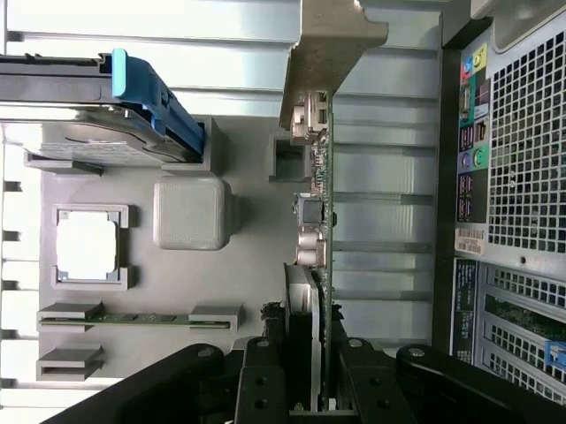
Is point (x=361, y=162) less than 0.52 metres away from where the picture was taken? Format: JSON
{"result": true}
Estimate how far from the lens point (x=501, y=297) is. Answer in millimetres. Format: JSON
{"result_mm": 241}
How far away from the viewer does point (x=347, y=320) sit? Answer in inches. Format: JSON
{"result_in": 11.2}
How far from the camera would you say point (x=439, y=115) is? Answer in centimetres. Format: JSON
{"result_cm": 26.6}
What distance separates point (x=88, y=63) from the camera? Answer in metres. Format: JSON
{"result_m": 0.124}
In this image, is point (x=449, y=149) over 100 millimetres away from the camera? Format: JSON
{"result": true}
